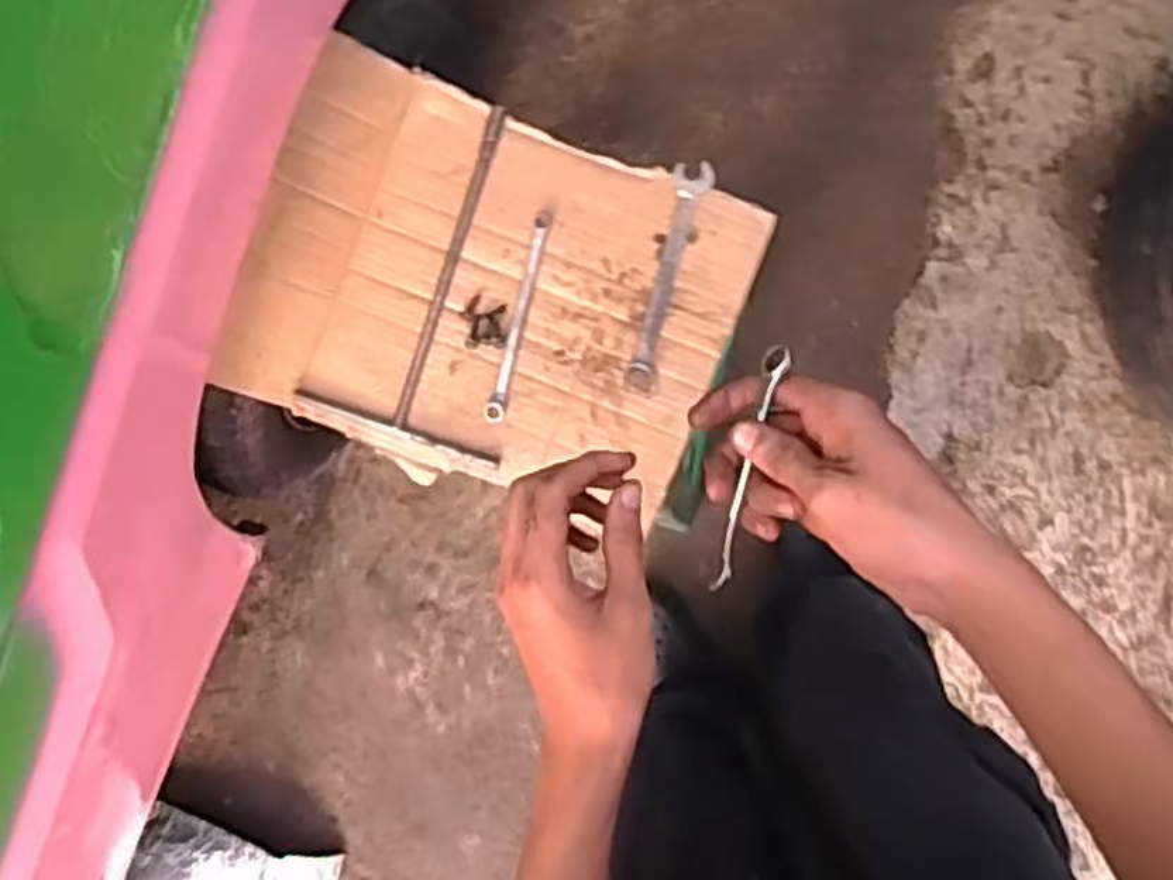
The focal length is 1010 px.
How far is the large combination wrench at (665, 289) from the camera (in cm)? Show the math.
Edges: (703, 160), (634, 388)
True size across the line of sight ≈ 20.8 cm
Size in the image = sqrt((703 - 634)^2 + (388 - 160)^2) = 238 px
Distance = focal length * true size / size in the image = 1010 * 20.8 / 238 = 88.3 cm
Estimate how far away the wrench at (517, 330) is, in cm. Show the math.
Edges: (549, 210), (491, 424)
True size across the line of sight ≈ 19.6 cm
Size in the image = sqrt((549 - 491)^2 + (424 - 210)^2) = 222 px
Distance = focal length * true size / size in the image = 1010 * 19.6 / 222 = 89.2 cm
